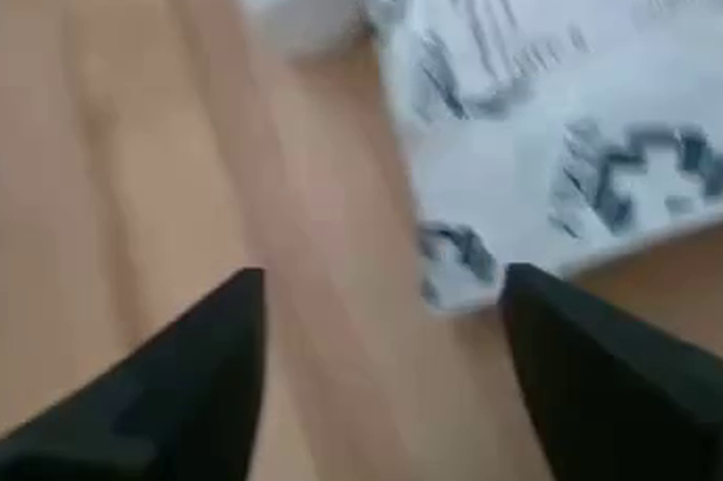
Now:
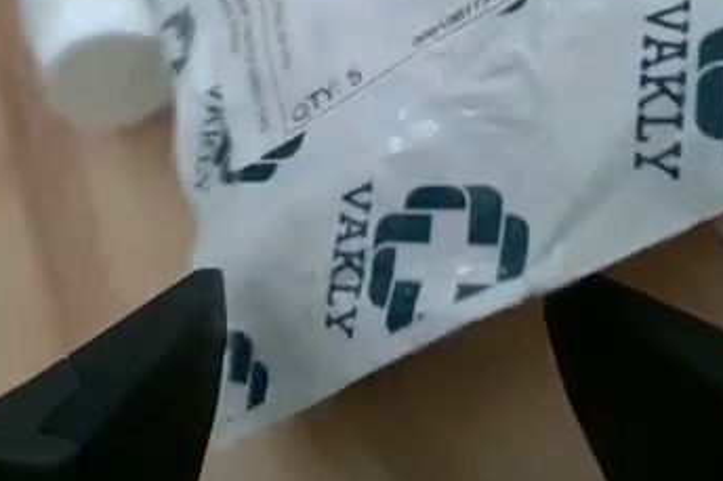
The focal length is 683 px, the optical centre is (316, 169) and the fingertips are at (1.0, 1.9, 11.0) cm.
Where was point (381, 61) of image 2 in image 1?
[601, 28]
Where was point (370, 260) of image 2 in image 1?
[594, 180]
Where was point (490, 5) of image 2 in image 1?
out of view
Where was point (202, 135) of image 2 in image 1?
[424, 74]
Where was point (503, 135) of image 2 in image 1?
[711, 93]
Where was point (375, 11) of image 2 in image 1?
out of view
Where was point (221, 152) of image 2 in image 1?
[447, 89]
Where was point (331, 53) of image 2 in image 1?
[553, 18]
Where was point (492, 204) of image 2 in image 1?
[698, 144]
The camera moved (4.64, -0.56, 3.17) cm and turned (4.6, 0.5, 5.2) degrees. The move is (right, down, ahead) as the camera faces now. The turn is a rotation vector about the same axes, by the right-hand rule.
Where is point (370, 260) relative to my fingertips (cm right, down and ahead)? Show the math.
Match in image 1: (594, 180)
Lens distortion: small
Corrected for the turn = (594, 180) rotated by (-4.6, -0.5, -5.2) degrees = (590, 210)
Shift in x = 590 - 370 = 220 px
Pixels from centre = 590 - 316 = 274 px
Depth = (focal length × move right - pixels from centre × move ahead) / shift = (683 × 4.64 - 274 × 3.17) / 220 = (3169.12 - 868.58) / 220 = 2300.54 / 220 = 10.5 cm
Right of the camera = (x - centre x) × depth / focal length = (370 - 316) × 10.5 / 683 = 0.8 cm
Down from the camera = (y - centre y) × depth / focal length = (260 - 169) × 10.5 / 683 = 1.4 cm
Offset = (right, down, depth) - fingertips = (0.8, 1.4, 10.5) - (1.0, 1.9, 11.0) = (-0.2, -0.5, -0.5) cm
If I closed now, would that point be between the fingertips? yes
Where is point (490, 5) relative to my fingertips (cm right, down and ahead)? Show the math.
Match in image 1: out of view, so can't triangulate
Depth ≈ 9.9 cm
Right of the camera = (x - centre x) × depth / focal length = (490 - 316) × 9.9 / 683 = 2.5 cm
Down from the camera = (y - centre y) × depth / focal length = (5 - 169) × 9.9 / 683 = -2.4 cm
Offset = (right, down, depth) - fingertips = (2.5, -2.4, 9.9) - (1.0, 1.9, 11.0) = (1.5, -4.3, -1.1) cm
If I closed now, would that point be between the fingertips? no
